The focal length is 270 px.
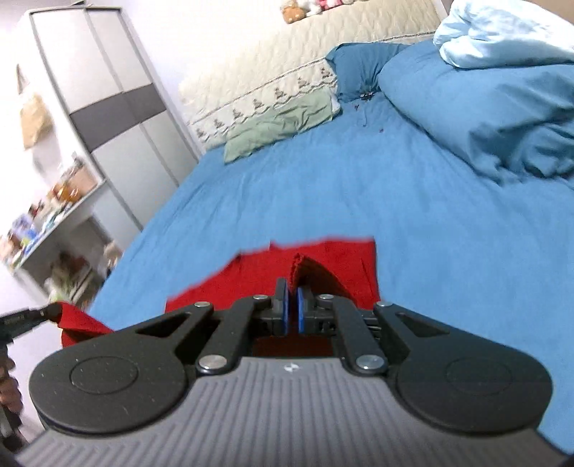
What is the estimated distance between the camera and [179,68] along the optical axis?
5.064 feet

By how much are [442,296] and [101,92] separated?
174.4 cm

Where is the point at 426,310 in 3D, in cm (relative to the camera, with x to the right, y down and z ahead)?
(17.9, 11.8, 31.8)

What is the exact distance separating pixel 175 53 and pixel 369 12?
1.320 m

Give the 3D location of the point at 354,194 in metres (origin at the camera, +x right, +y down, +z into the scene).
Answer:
(0.146, -0.069, 0.636)

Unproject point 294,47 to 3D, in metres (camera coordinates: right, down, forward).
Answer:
(0.002, -1.058, 1.366)

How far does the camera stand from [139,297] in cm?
65.4

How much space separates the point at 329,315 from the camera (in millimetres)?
94

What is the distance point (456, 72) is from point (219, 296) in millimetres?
751

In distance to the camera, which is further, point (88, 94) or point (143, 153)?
point (143, 153)

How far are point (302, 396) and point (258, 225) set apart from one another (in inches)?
26.46

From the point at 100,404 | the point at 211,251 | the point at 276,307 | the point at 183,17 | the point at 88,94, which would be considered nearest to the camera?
the point at 100,404

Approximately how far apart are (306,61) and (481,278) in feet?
5.008

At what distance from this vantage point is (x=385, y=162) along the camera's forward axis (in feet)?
2.242

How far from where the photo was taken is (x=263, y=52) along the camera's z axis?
4.607 ft

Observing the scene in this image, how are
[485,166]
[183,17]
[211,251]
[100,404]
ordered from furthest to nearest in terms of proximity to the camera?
[183,17] > [211,251] > [485,166] > [100,404]

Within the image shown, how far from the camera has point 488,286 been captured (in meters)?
0.292

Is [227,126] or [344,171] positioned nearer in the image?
[344,171]

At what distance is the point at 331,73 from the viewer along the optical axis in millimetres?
1416

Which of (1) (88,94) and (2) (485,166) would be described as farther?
(1) (88,94)

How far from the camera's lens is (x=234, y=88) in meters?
1.540

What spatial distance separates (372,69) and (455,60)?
2.855 ft

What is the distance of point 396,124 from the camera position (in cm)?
86.4
